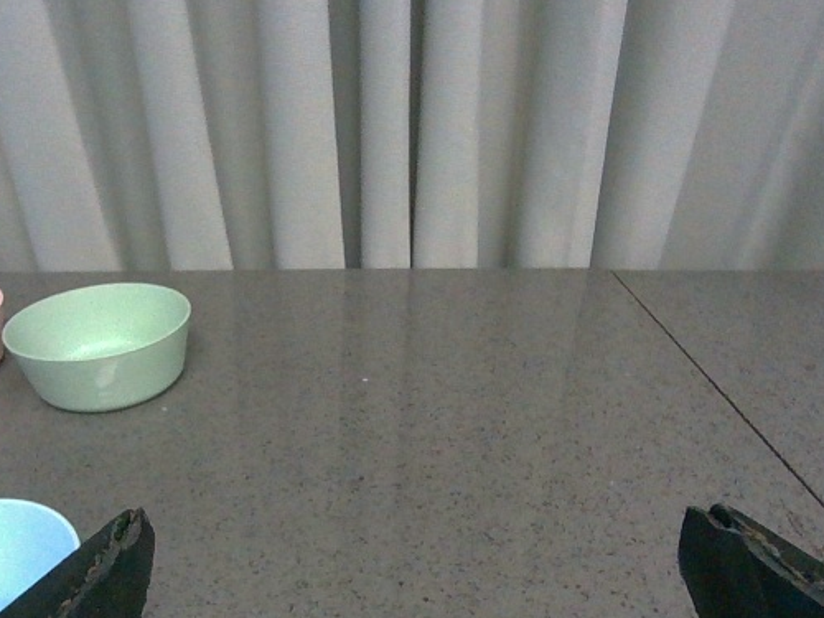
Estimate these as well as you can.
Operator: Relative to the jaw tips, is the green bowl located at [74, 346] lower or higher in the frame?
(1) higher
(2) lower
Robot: 1
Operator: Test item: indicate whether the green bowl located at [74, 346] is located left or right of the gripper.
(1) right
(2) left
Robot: 2
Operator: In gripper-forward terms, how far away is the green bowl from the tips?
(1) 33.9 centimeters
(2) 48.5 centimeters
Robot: 1
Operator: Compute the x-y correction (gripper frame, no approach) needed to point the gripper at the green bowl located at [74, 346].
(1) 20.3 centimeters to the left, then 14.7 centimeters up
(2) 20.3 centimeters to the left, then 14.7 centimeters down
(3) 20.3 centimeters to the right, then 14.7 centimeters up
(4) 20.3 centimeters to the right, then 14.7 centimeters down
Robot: 2
